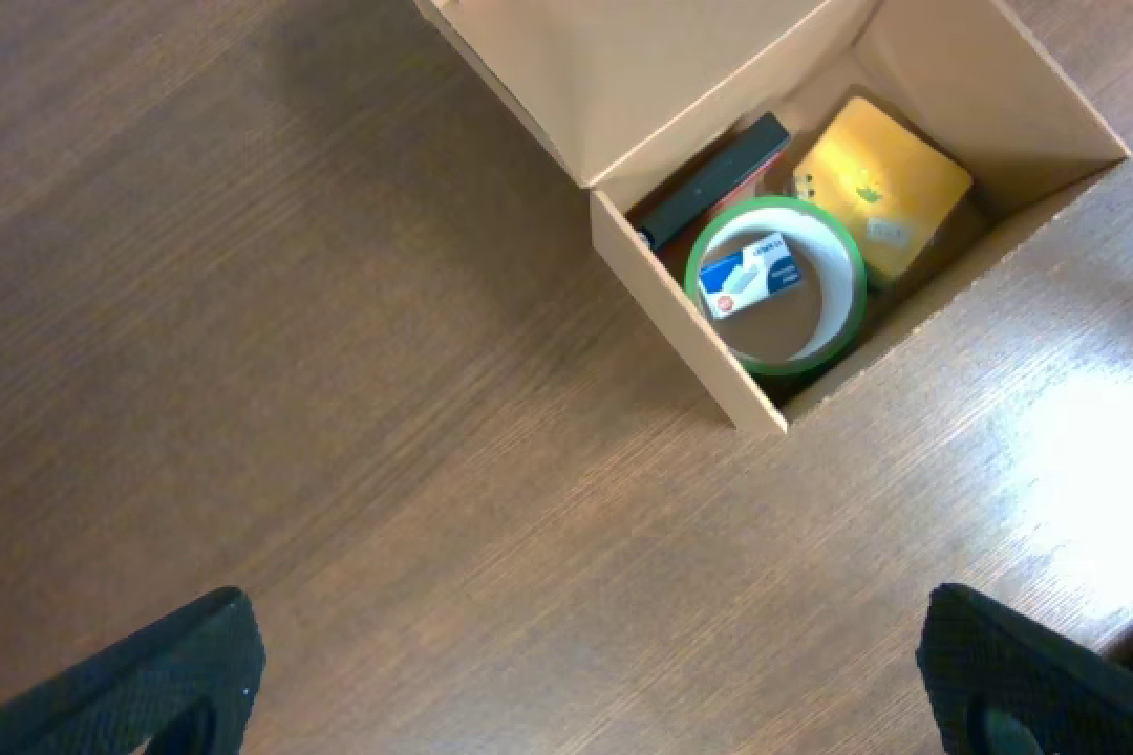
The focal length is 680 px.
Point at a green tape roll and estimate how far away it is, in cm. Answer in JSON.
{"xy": [815, 233], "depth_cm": 34.6}
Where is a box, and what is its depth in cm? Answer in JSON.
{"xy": [628, 76], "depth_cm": 29.6}
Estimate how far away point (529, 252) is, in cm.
39.0
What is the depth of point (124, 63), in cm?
39.9
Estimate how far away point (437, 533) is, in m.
0.383
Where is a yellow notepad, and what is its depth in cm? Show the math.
Pixel: (875, 177)
Opposite edges: (814, 145), (932, 236)
Span in pixels = √((932 - 814)² + (236 - 145)²) = 149 px
True span ≈ 8.0 cm
Depth = focal length · true span / span in pixels = 680 · 8.0 / 149 = 36.5 cm
